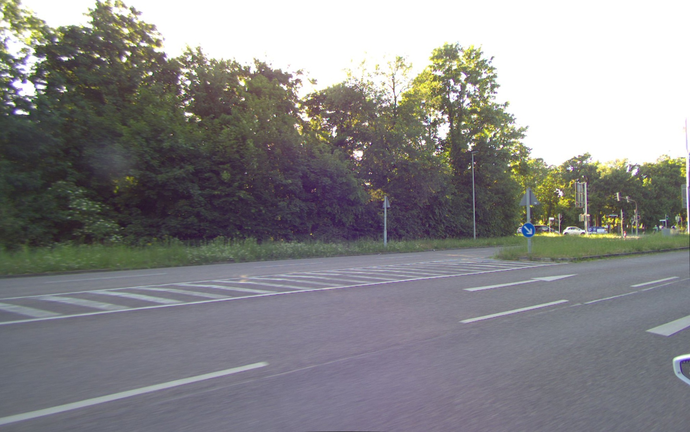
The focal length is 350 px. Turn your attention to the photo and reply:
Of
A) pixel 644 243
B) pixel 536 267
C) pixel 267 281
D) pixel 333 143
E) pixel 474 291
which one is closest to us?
pixel 474 291

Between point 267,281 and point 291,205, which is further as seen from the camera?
point 291,205

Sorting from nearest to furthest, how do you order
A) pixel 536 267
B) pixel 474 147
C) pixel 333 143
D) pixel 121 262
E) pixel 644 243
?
pixel 536 267 < pixel 121 262 < pixel 644 243 < pixel 333 143 < pixel 474 147

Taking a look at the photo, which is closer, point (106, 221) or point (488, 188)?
point (106, 221)

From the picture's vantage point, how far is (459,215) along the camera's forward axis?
3411cm

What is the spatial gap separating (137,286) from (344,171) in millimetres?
18319

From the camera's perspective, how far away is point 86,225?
62.6 ft

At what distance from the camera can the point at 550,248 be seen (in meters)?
14.5

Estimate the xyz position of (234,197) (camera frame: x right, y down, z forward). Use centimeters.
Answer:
(-688, -126, 2148)

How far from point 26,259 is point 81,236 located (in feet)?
16.2

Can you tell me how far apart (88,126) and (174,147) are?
6133mm

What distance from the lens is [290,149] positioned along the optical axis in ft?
76.1

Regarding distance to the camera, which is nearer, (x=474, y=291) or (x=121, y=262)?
(x=474, y=291)

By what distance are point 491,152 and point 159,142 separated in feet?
98.9

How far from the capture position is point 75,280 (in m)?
9.78

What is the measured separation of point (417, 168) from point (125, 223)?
70.3ft

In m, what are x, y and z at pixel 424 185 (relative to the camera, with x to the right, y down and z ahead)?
(6.43, -2.62, 29.73)

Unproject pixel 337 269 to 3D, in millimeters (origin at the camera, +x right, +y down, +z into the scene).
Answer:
(-303, 1510, 10860)

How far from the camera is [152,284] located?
8.42 m

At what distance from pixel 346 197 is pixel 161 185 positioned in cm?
1245

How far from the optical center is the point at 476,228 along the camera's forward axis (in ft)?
122

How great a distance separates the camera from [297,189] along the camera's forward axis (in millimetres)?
23764

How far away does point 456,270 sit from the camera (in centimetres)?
1066
